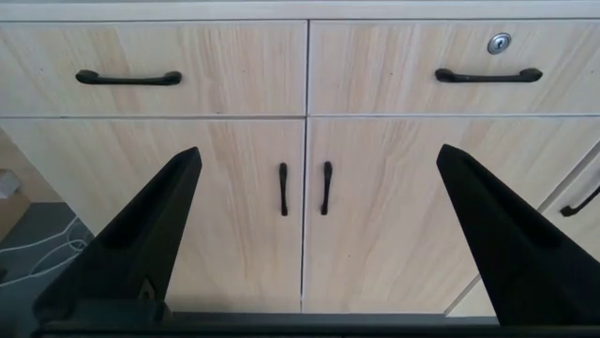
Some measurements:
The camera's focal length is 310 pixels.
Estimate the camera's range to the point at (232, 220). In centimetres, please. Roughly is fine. 61cm
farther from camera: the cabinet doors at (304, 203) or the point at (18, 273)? The point at (18, 273)
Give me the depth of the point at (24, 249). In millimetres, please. 1164mm
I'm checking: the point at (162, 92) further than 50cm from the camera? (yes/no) No
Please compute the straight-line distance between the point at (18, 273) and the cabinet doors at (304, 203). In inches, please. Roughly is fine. 47in
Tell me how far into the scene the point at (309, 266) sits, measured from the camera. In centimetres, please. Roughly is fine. 78cm
